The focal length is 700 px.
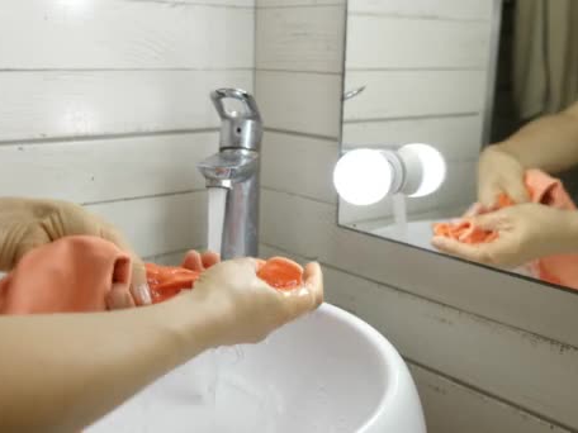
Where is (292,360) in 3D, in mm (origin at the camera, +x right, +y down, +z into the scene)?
(4, 186, 903)

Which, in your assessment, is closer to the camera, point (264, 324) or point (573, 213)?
point (264, 324)

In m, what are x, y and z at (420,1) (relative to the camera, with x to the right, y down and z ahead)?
(0.20, -0.32, 1.06)

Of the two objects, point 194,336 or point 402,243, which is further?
point 402,243

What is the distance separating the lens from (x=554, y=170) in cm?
93

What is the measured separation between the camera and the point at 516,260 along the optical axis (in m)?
0.87

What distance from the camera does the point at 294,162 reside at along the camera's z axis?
1.14 m

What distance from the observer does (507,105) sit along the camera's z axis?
1022 mm

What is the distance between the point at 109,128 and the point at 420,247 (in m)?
0.48

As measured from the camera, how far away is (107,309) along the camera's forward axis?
0.67 m

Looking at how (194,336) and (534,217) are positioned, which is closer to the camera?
(194,336)

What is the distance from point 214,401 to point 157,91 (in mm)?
473

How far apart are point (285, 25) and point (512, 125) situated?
39 cm

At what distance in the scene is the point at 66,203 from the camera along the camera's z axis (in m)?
0.81

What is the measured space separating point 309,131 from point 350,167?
108mm

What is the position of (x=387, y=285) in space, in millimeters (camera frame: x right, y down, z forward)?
(141, 99, 1008)

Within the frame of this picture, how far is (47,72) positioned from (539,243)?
68 cm

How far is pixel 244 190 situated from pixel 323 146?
18 cm

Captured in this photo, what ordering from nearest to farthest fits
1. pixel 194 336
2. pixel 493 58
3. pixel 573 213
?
pixel 194 336, pixel 573 213, pixel 493 58

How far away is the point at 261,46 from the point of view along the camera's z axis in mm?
1167

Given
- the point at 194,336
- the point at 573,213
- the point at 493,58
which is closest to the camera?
the point at 194,336

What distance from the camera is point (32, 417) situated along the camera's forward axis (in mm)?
415

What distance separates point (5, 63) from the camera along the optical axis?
903mm
